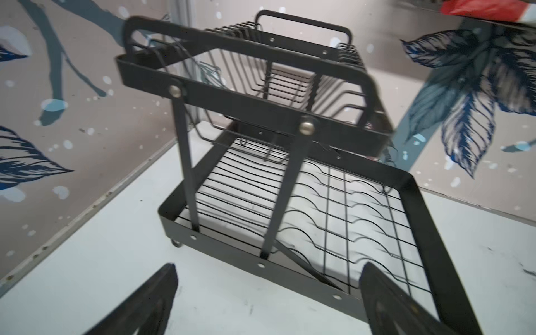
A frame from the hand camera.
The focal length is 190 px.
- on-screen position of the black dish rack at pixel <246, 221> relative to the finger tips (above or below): Above.
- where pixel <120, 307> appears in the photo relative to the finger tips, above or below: Below.
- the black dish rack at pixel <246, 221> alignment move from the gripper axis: Left: 3.6 cm, down: 15.2 cm.
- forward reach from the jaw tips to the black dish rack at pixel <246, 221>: 19.7 cm.
